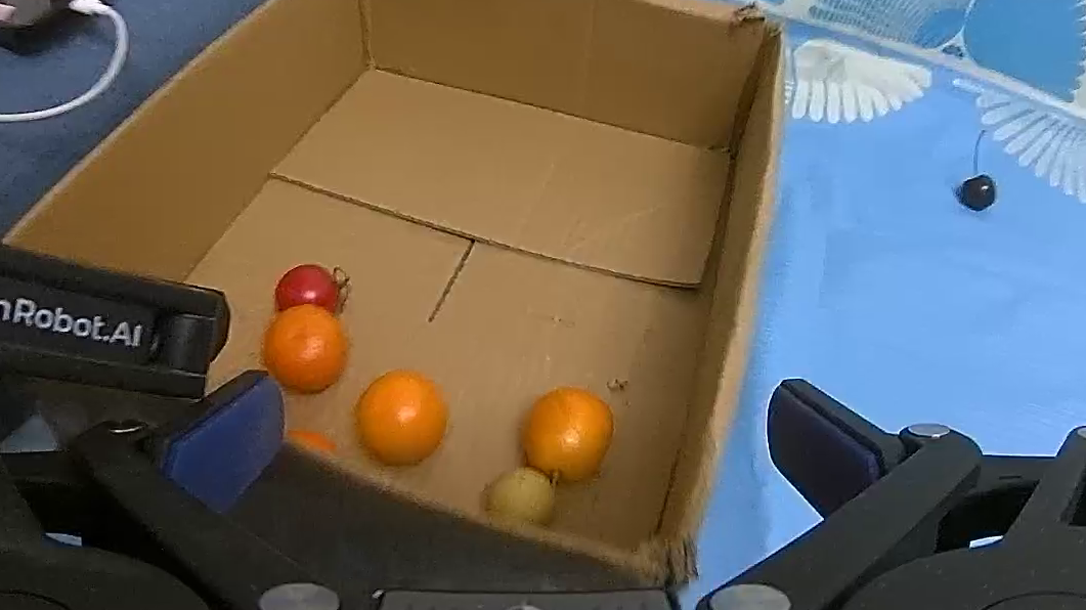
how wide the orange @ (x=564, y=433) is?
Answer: About 3.6 cm.
